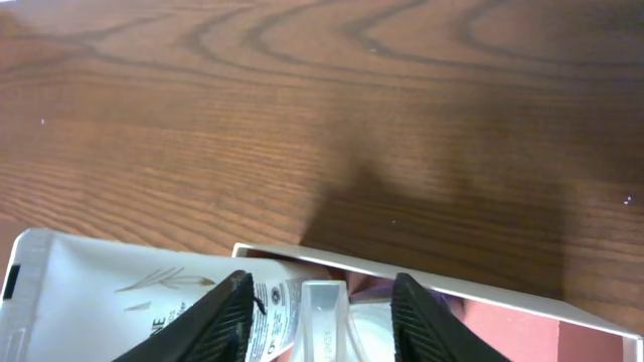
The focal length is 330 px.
**Question:** Is the tube at (101, 292) right of the gripper or left of it?
**Answer:** Left

